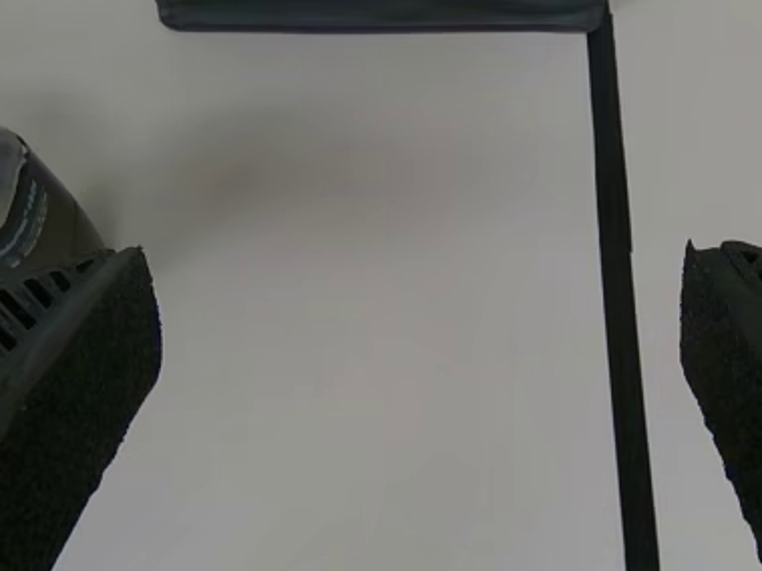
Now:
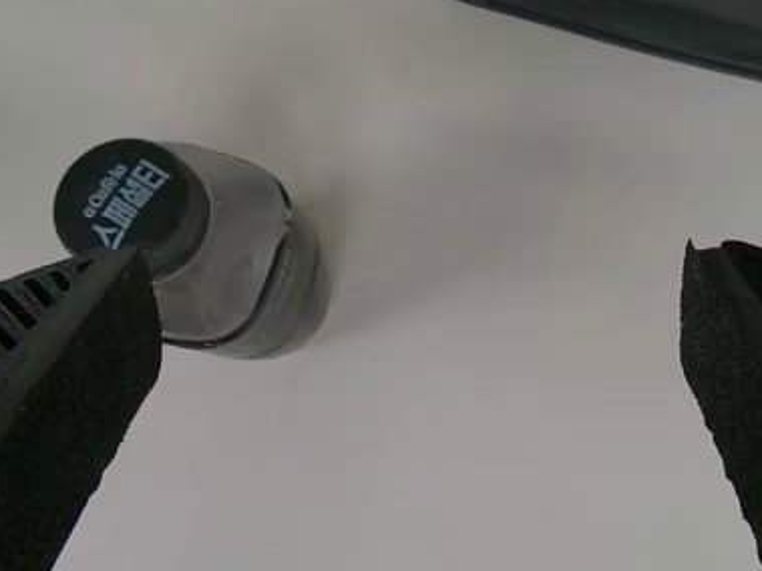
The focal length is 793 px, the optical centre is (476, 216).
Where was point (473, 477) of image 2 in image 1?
[255, 368]
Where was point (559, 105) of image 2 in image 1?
[272, 85]
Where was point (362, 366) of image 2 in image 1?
hidden
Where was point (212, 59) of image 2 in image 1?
out of view
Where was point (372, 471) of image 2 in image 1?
[171, 387]
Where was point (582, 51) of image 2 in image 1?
[283, 44]
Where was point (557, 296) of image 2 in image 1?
[297, 218]
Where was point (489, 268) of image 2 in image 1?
[239, 212]
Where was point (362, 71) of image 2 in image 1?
[111, 98]
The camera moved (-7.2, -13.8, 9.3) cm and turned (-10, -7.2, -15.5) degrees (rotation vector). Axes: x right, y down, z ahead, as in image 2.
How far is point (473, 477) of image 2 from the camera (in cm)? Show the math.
Match in image 1: (255, 368)
Lens distortion: small
Without the rotation = (255, 368) rotated by (10, 7.2, 15.5) degrees = (348, 178)
Disparity in y = 178 - 477 = -299 px
Pixels from centre = 178 - 216 = -38 px
Depth = (focal length × move down - pixels from centre × move ahead) / disparity = (793 × (-13.8) - (-38) × 9.3) / (-299) = (-10943.4 - (-353.4)) / (-299) = -10590 / (-299) = 35.4 cm
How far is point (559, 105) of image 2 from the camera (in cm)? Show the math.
Match in image 1: (272, 85)
Lens distortion: small
Without the rotation = (272, 85) rotated by (10, 7.2, 15.5) degrees = (429, -96)
Disparity in y = -96 - 105 = -201 px
Pixels from centre = -96 - 216 = -312 px
Depth = (focal length × move down - pixels from centre × move ahead) / disparity = (793 × (-13.8) - (-312) × 9.3) / (-201) = (-10943.4 - (-2901.6)) / (-201) = -8041.8 / (-201) = 40.0 cm
